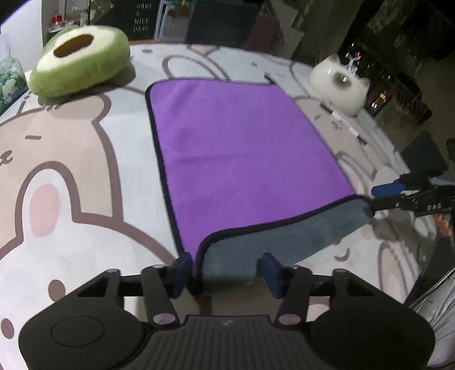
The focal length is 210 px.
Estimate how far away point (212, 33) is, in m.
0.85
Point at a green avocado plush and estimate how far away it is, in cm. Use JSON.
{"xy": [82, 57], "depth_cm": 18.5}
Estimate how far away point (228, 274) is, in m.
0.18
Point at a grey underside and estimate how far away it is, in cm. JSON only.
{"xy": [231, 258], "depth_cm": 18.4}
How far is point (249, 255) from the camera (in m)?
0.19
